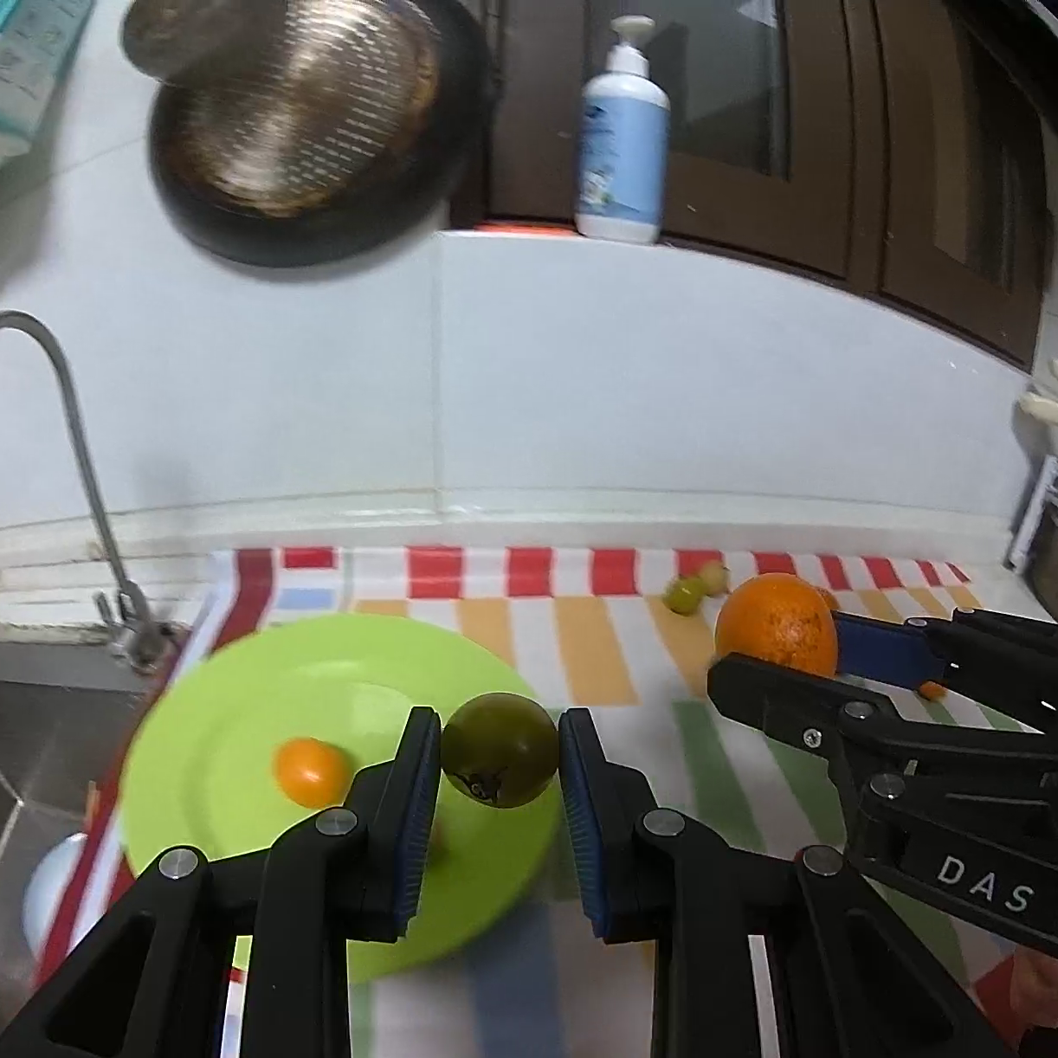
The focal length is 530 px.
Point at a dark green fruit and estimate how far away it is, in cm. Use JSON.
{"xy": [499, 763], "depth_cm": 11.3}
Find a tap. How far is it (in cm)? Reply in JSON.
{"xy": [76, 430], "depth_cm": 23.3}
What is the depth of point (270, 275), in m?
0.285
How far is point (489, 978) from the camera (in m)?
0.168
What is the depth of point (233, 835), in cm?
20.9
